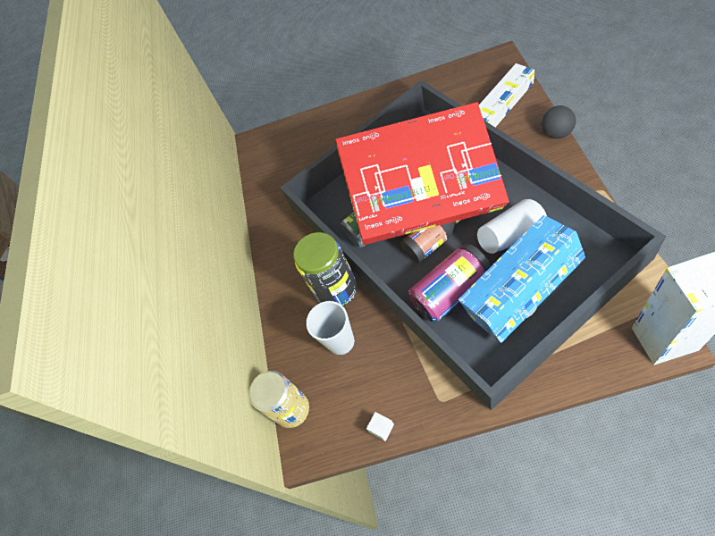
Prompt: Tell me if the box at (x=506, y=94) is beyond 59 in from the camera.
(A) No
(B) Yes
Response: A

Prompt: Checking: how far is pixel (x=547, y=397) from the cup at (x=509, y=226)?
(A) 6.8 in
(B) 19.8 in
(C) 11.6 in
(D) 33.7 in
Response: C

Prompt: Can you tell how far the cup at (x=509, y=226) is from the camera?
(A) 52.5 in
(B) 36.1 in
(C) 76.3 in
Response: B

